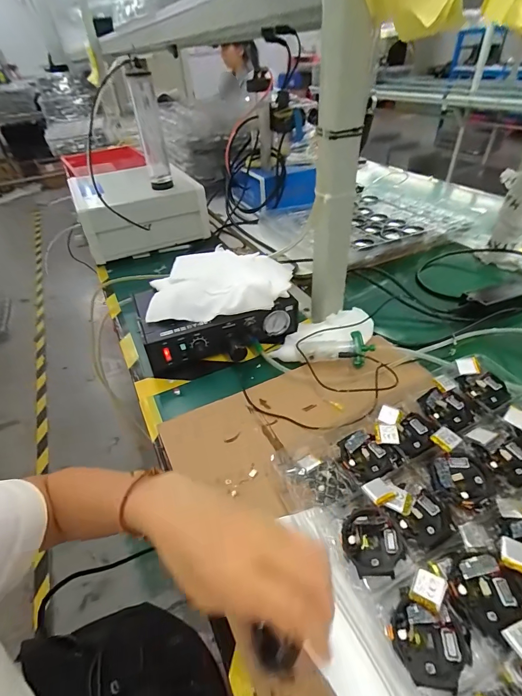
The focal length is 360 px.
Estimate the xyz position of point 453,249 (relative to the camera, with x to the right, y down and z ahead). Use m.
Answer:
(0.421, -0.216, 0.778)

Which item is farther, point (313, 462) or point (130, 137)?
point (130, 137)

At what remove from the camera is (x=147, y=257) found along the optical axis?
0.850 meters

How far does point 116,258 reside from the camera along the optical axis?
2.679ft

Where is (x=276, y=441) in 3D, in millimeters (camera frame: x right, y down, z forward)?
(18, 112, 427)

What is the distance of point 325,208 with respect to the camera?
1.537 feet

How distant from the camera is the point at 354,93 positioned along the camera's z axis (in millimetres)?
398

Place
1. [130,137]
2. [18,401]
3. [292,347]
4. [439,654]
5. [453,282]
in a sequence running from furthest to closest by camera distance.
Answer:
[130,137]
[18,401]
[453,282]
[292,347]
[439,654]

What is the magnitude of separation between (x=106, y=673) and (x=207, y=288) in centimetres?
45.2

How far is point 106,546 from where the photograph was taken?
105.0 cm

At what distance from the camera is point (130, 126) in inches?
73.44

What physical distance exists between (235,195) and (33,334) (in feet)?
5.089

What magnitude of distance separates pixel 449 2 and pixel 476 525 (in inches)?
17.56

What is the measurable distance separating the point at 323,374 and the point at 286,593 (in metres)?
0.328

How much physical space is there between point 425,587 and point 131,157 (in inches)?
63.11

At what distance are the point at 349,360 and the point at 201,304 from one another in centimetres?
23.2

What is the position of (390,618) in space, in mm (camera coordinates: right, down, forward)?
(95, 200, 262)

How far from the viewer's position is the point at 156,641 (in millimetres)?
378

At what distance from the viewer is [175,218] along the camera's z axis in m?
0.813

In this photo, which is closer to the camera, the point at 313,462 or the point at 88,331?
the point at 313,462

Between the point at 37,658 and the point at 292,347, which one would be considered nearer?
the point at 37,658

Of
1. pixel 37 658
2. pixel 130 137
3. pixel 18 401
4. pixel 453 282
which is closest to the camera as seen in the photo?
pixel 37 658

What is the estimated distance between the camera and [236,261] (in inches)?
22.76
